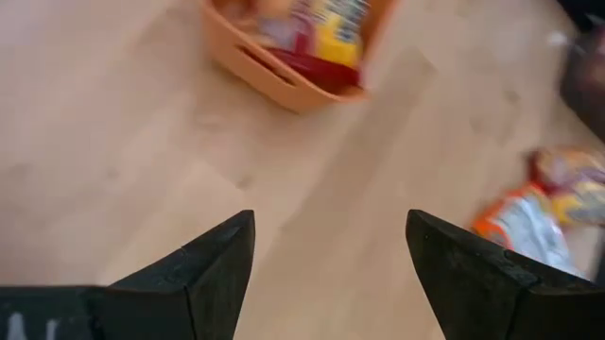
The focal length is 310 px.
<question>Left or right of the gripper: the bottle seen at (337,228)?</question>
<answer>not visible</answer>
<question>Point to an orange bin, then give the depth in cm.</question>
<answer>(283,76), 22.0 centimeters</answer>
